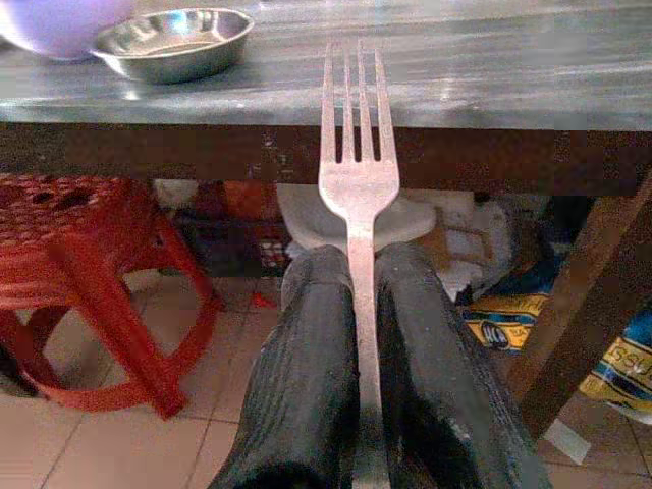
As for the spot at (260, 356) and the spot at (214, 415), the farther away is the spot at (214, 415).
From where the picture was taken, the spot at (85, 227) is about 59.6 centimetres away.
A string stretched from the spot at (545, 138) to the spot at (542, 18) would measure 20.9 centimetres.
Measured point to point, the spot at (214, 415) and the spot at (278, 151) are 74.9 centimetres apart.
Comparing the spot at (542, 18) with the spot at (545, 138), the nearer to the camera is the spot at (545, 138).
